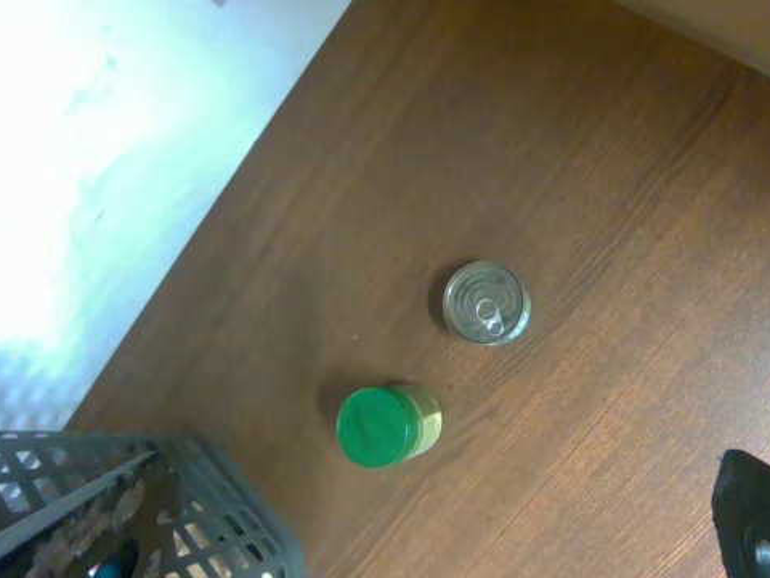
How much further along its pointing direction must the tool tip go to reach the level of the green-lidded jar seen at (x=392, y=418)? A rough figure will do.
0.27 m.
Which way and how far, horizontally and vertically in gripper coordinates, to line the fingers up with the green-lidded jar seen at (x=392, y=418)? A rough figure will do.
Left by 0.05 m, down by 0.20 m.
